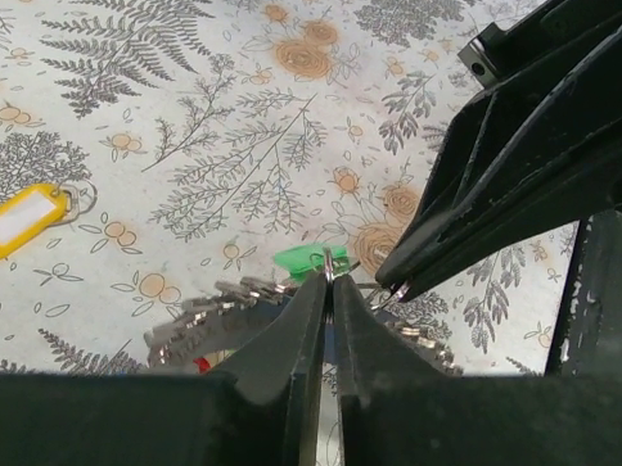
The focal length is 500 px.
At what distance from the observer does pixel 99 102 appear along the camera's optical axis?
29.8 centimetres

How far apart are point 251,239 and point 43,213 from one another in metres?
0.10

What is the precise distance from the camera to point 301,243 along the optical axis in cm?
27.6

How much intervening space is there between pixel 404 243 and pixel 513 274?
15.7cm

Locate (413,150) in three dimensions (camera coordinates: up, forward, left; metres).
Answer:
(0.057, 0.342, -0.071)

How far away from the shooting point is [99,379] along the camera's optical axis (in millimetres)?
36

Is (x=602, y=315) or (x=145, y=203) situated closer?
(x=145, y=203)

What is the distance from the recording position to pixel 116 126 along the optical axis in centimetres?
29.1

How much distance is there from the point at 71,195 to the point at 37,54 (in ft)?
0.37

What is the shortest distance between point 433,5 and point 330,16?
12.1 centimetres

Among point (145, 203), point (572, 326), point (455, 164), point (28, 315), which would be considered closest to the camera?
point (455, 164)

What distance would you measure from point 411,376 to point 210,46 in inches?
12.84

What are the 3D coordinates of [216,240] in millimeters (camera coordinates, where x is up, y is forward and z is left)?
(-4, 265, 49)

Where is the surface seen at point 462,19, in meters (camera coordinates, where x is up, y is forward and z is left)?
(0.205, 0.467, -0.145)

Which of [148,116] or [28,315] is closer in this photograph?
[28,315]

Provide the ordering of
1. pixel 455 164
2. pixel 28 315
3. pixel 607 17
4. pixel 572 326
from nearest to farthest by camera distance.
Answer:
pixel 607 17 → pixel 455 164 → pixel 28 315 → pixel 572 326

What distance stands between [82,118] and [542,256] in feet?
0.96

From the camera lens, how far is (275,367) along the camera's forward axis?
0.08 meters

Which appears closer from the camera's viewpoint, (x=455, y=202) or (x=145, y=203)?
(x=455, y=202)

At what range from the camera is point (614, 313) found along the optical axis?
30.1 centimetres

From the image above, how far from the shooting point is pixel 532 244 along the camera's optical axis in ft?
1.05

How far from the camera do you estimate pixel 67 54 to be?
313 mm

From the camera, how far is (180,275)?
24.9 centimetres
